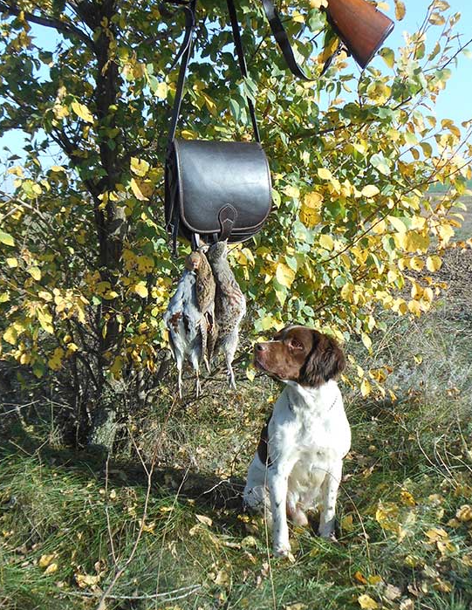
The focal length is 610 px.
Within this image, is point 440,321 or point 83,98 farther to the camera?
point 440,321

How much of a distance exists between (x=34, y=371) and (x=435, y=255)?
2176 mm

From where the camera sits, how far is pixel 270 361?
2.68 meters

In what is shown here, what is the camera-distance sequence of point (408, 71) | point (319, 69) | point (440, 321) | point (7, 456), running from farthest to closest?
point (440, 321)
point (7, 456)
point (319, 69)
point (408, 71)

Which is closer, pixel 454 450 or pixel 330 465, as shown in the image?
pixel 330 465

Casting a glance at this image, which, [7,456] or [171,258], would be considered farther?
[7,456]

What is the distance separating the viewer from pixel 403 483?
3501 mm

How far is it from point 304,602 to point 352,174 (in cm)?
191

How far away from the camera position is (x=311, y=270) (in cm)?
280

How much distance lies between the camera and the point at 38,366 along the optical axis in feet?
10.9

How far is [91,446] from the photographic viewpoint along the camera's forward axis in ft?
12.9

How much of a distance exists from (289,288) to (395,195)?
2.10 feet

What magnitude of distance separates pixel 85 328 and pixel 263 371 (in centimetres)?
138

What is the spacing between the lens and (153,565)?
2810mm

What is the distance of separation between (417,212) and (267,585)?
1853mm

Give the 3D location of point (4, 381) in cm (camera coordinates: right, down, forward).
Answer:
(-156, 52, 406)

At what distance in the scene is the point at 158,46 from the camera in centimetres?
287

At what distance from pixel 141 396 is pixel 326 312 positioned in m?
1.34

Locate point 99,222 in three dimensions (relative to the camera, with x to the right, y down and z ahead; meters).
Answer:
(-0.79, -0.47, 3.43)

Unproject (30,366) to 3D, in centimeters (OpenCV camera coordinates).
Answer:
(-140, 42, 410)

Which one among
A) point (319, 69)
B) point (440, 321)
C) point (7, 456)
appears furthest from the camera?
point (440, 321)

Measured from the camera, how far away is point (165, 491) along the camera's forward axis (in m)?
3.40

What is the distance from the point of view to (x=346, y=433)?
3.06 m
